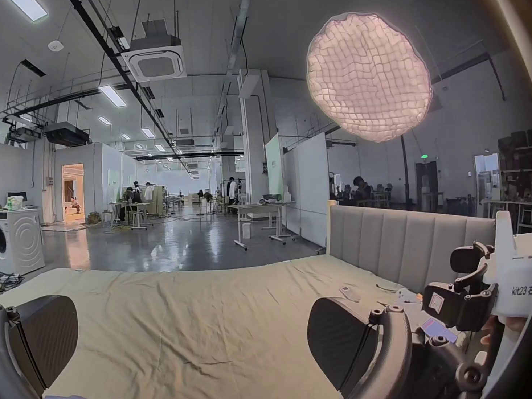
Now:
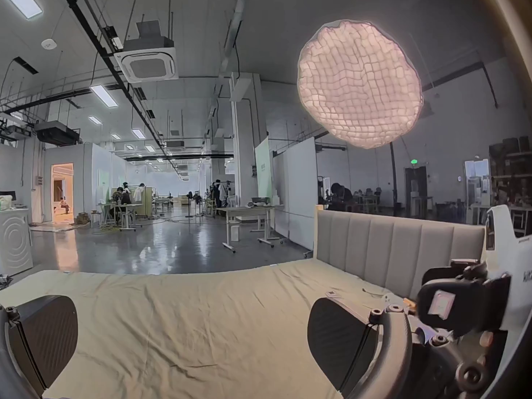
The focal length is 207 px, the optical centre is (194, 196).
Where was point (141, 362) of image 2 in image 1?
[154, 359]
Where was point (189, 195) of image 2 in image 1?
[200, 193]
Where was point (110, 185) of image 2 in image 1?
[121, 184]
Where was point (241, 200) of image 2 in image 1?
[252, 197]
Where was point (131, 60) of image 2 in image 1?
[138, 59]
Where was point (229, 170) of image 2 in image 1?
[239, 167]
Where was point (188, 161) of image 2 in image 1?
[198, 159]
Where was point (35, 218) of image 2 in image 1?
[46, 218]
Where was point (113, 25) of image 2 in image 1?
[119, 26]
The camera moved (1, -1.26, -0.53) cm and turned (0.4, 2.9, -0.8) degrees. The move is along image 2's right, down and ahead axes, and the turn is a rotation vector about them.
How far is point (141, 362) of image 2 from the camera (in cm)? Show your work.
In image 1: (154, 359)
Lens distortion: too large to triangulate
Depth ≈ 46.9 cm
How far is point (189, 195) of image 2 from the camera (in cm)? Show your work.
In image 1: (200, 193)
Lens distortion: small
With the camera's turn undone = (200, 193) rotated by (-0.4, -2.9, 0.8) degrees = (190, 194)
Shift in x = 190 − 189 = 1 px, too small to triangulate
Depth ≈ 762.6 cm
